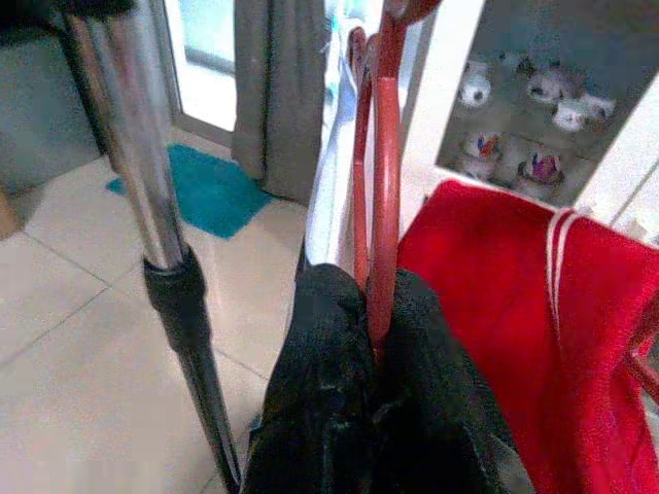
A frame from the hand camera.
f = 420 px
In this image, the depth of the point at 598,156 is roughly twenty-five inches.
Taking depth into account, the point at 598,156 and the point at 561,160 are two inches apart.
The photo places the point at 236,35 at a depth of forty-one inches.
Between the point at 588,206 and the point at 387,269, the one more in the foreground is the point at 387,269.
